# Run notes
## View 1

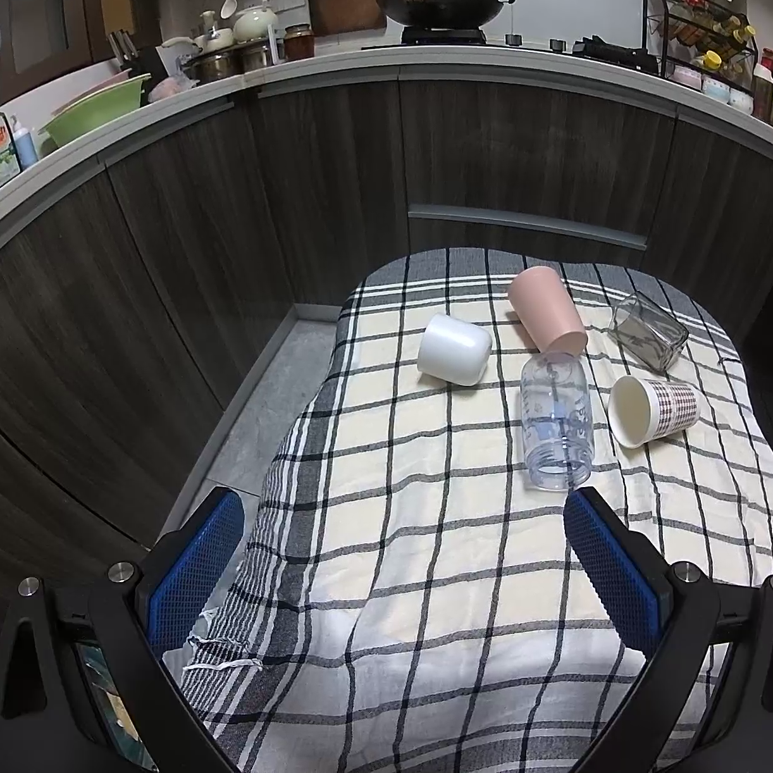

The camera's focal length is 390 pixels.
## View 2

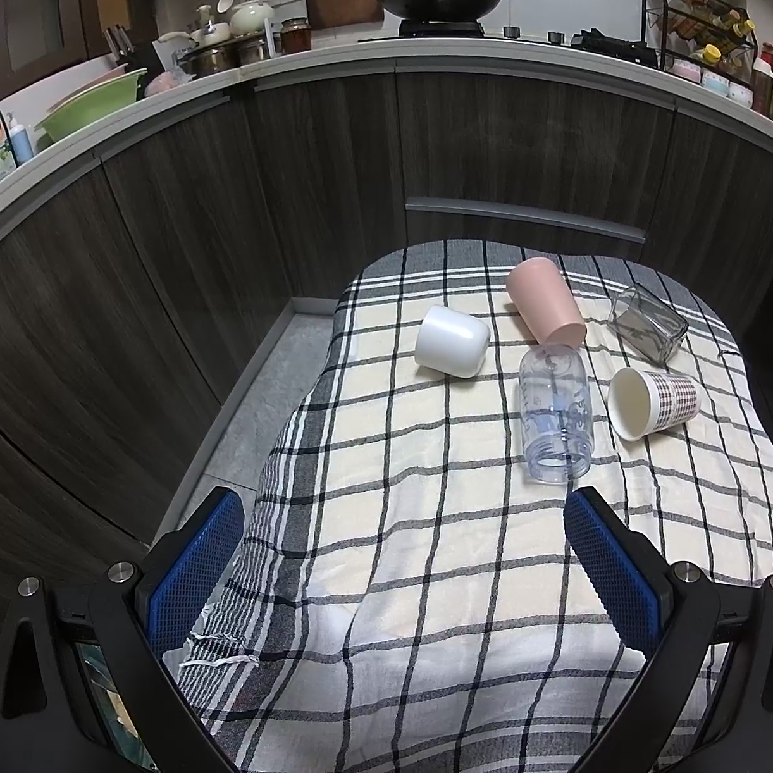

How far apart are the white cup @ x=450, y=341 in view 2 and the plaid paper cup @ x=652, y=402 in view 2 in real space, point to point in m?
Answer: 0.204
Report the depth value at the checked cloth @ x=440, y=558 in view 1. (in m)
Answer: 0.294
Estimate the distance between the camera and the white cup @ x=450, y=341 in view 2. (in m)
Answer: 0.374
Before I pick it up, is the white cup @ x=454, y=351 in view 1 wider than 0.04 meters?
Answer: yes
